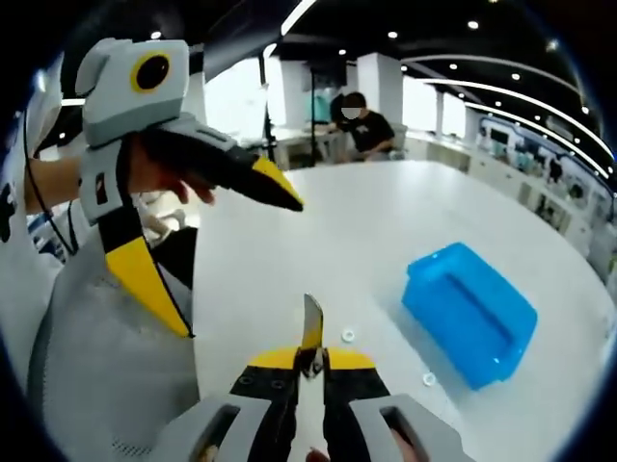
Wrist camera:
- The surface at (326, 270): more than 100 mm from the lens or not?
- yep
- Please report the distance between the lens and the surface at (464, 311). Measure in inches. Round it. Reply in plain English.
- The estimated depth of the surface at (464, 311) from the camera is 8 in.
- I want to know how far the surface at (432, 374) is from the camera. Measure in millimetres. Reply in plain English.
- The camera sees the surface at (432, 374) at a depth of 149 mm.
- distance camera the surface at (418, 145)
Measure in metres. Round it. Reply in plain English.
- Seen from the camera, the surface at (418, 145) lies at a depth of 2.49 m.
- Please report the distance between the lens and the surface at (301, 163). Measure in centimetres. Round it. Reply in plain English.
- In this image, the depth of the surface at (301, 163) is roughly 247 cm.
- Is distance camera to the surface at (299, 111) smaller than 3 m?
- nope
